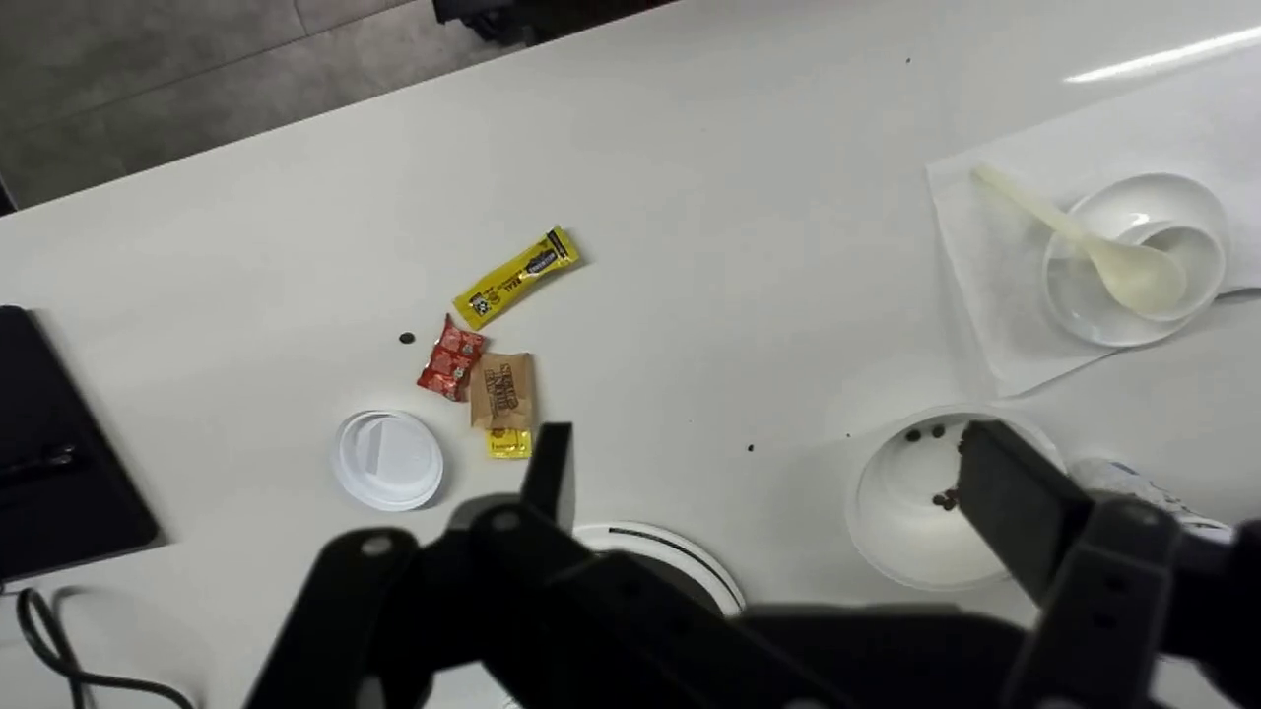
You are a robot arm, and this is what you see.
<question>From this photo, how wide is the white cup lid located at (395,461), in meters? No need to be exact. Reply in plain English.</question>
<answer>The true width of the white cup lid located at (395,461) is 0.09 meters.</answer>
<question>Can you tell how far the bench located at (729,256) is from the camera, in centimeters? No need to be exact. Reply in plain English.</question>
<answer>The z-distance from the camera to the bench located at (729,256) is 53 centimeters.</answer>
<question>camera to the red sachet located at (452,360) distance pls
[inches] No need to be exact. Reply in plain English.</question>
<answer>The depth of the red sachet located at (452,360) is 22 inches.</answer>
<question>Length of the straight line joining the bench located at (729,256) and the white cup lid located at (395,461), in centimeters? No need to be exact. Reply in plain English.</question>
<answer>The vector from the bench located at (729,256) to the white cup lid located at (395,461) has a length of 32 centimeters.</answer>
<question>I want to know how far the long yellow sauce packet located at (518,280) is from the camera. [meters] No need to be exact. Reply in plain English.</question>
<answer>From the viewpoint of this photo, the long yellow sauce packet located at (518,280) is 0.54 meters away.</answer>
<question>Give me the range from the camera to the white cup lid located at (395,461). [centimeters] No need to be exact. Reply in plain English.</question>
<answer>The white cup lid located at (395,461) is at a depth of 61 centimeters.</answer>
